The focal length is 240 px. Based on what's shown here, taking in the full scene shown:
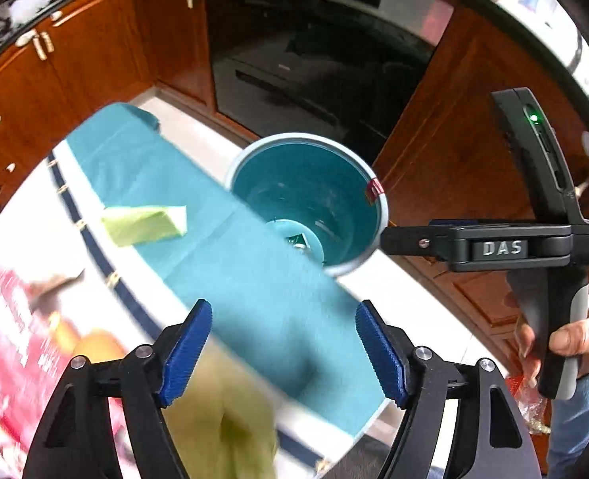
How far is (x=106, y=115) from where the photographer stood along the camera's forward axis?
28.4cm

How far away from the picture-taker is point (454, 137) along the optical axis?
0.36 m

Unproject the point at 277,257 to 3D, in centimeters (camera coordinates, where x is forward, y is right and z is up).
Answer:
(23.2, -1.6, -1.7)

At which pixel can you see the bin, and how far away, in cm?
[382, 207], 34.4 cm

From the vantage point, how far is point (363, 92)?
16.87 inches

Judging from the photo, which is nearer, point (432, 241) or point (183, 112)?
point (432, 241)

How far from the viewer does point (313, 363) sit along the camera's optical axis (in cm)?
19.7

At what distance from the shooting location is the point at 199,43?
54.9 centimetres

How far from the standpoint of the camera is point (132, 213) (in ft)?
0.58

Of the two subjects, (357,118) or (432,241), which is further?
(357,118)

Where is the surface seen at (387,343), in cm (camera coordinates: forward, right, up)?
(7.9, 3.4, -3.7)

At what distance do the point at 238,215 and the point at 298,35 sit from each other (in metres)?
0.45

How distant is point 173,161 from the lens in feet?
0.85

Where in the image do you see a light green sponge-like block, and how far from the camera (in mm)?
(146,225), 193 mm

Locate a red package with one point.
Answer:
[8, 322]

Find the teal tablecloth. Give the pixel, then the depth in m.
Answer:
(250,270), 0.223 m

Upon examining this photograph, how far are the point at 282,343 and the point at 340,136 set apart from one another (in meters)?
0.52

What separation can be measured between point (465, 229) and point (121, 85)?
1.32 meters

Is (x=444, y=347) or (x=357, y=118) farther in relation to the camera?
(x=444, y=347)

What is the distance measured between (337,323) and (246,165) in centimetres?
26.1

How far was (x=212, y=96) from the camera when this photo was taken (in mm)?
748
